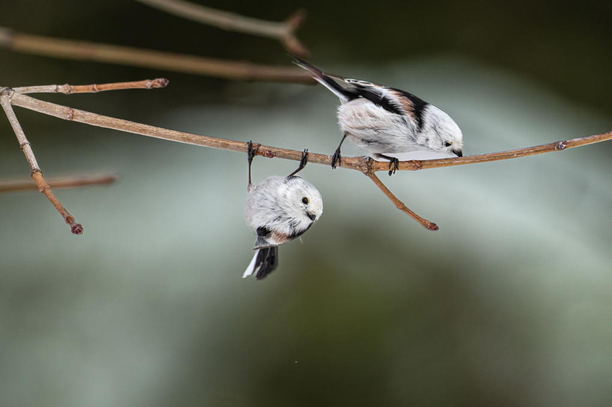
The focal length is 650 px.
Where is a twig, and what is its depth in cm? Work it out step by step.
Pixel: (93, 87)
Endpoints: (14, 90), (167, 84)
Size in the image = √((167 − 14)² + (90 − 84)²) = 153 px
Actual size ≈ 7.3 cm
Depth = focal length × actual size / size in the image = 650 × 7.3 / 153 = 31.0 cm
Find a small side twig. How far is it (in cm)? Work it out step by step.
Pixel: (401, 204)
Endpoints: (365, 173), (437, 229)
Size in the image = √((437 − 365)² + (229 − 173)²) = 91 px
Actual size ≈ 4.7 cm
Depth = focal length × actual size / size in the image = 650 × 4.7 / 91 = 33.6 cm
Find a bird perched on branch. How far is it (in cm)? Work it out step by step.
Pixel: (387, 119)
Endpoints: (292, 56), (462, 150)
Size in the image = √((462 − 292)² + (150 − 56)²) = 194 px
Actual size ≈ 10.5 cm
Depth = focal length × actual size / size in the image = 650 × 10.5 / 194 = 35.2 cm
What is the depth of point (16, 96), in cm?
31.4
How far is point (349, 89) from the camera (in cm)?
37.8
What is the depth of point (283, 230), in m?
0.343
